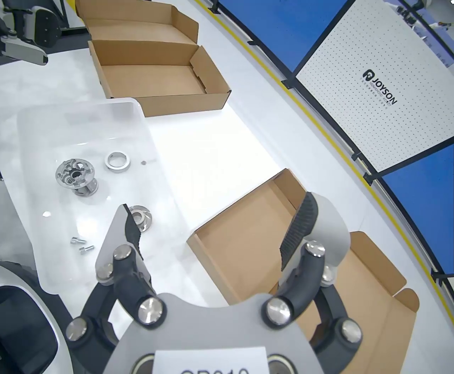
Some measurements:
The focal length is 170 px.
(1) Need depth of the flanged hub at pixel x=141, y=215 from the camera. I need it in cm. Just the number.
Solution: 33.0
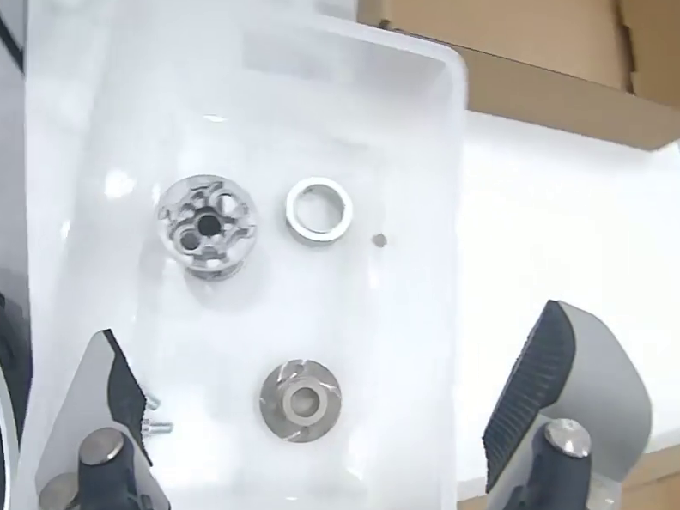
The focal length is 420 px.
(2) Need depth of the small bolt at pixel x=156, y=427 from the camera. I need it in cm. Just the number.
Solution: 25.5
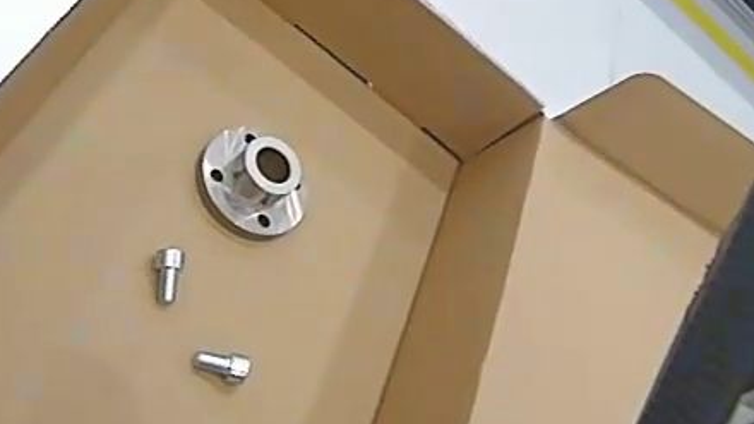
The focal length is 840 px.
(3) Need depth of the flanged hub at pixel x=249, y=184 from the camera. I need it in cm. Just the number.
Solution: 35.4
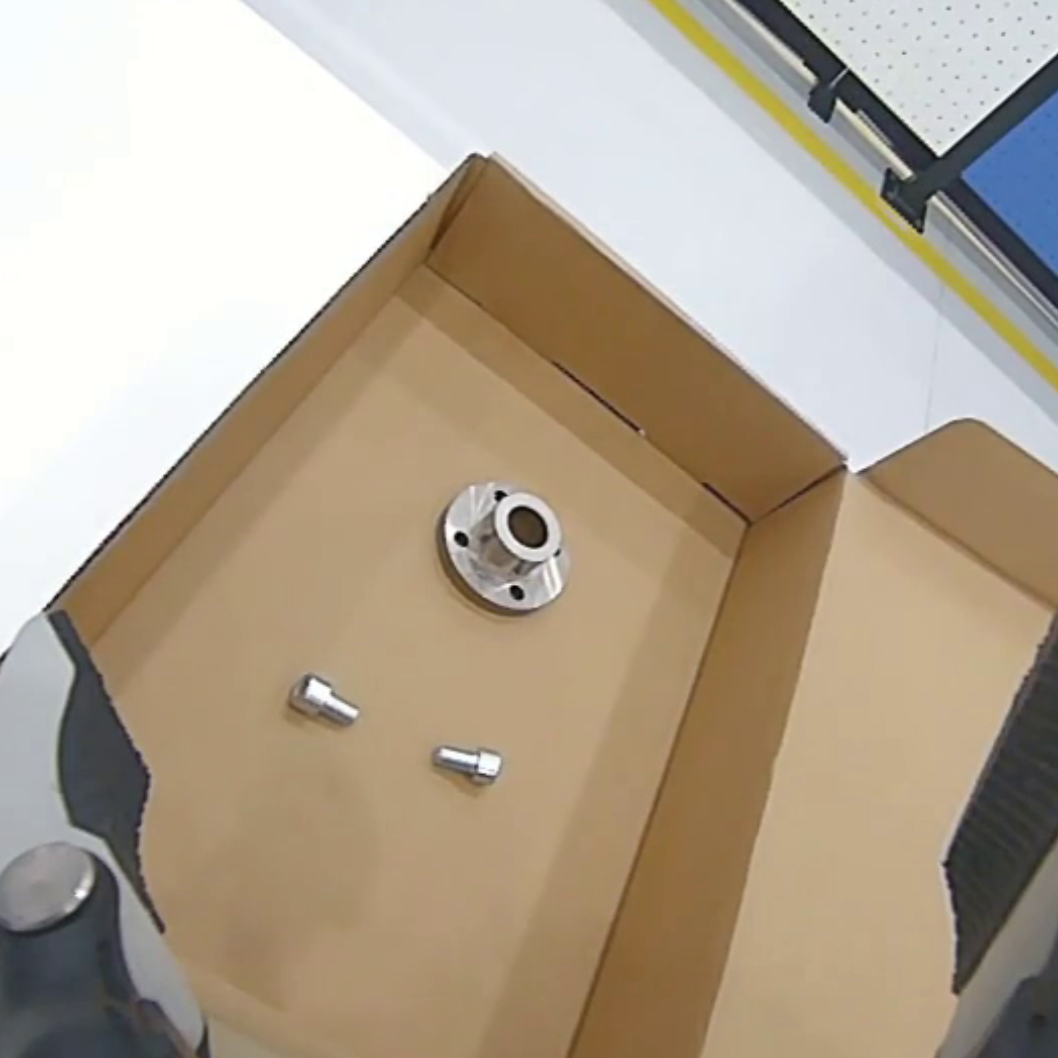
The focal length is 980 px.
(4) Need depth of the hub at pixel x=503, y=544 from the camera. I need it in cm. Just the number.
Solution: 35.2
